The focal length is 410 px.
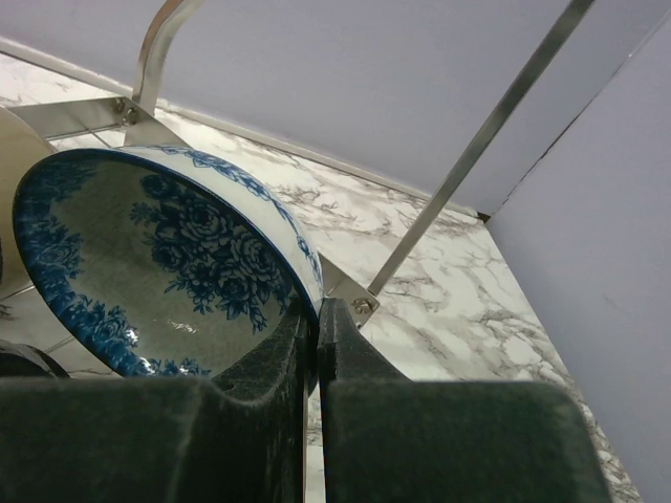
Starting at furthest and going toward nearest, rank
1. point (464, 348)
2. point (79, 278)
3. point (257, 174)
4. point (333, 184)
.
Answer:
point (333, 184)
point (257, 174)
point (464, 348)
point (79, 278)

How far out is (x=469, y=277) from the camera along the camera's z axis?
21.67 inches

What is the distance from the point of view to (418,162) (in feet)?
2.153

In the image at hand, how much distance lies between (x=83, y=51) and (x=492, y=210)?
0.658 meters

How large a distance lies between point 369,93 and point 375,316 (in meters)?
0.323

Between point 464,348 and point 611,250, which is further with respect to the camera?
point 611,250

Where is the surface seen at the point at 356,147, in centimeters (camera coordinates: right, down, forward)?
(2.9, -16.0, 62.2)

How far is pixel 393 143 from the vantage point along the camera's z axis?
24.66 inches

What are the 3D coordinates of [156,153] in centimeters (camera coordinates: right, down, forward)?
(-5.1, -2.8, 11.6)

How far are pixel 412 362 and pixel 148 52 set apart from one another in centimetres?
35.0

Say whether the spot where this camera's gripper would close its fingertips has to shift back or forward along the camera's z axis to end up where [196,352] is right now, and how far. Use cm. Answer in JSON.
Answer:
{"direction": "forward", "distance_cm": 3.0}

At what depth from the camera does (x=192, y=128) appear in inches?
19.93

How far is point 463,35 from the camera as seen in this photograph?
0.530 meters

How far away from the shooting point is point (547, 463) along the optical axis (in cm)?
3.1

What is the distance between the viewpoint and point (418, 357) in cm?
40.0

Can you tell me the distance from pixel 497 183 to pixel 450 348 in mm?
385

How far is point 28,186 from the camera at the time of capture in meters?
0.130

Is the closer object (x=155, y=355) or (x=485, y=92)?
(x=155, y=355)

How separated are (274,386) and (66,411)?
42mm

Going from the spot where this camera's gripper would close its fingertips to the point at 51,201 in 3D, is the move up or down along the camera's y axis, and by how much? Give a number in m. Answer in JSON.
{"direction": "up", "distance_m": 0.036}

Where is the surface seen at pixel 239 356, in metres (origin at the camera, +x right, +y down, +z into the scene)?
(-0.042, 0.044, 0.176)

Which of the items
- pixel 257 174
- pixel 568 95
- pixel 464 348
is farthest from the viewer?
pixel 568 95

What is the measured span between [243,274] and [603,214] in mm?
551

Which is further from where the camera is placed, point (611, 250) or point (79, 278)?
point (611, 250)

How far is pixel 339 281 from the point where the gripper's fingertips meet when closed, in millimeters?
169

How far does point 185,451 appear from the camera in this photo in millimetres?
31

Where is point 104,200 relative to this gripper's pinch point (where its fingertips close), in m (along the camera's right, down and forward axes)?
(-0.080, -0.038, 0.004)
